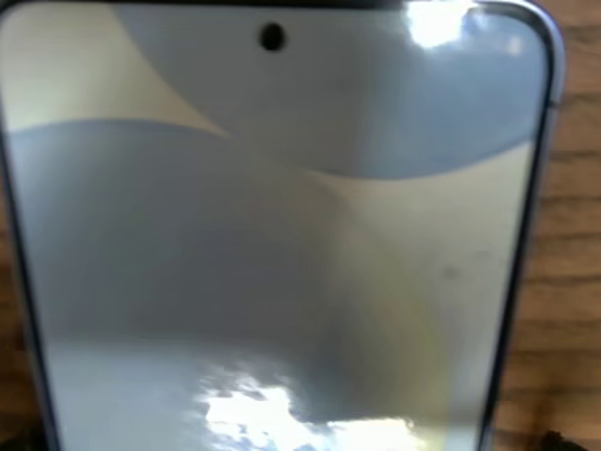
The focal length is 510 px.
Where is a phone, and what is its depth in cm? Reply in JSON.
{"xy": [269, 154], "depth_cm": 6.9}
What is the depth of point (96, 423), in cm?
8.4
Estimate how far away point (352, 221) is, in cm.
7.3
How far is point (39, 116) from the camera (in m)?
0.066
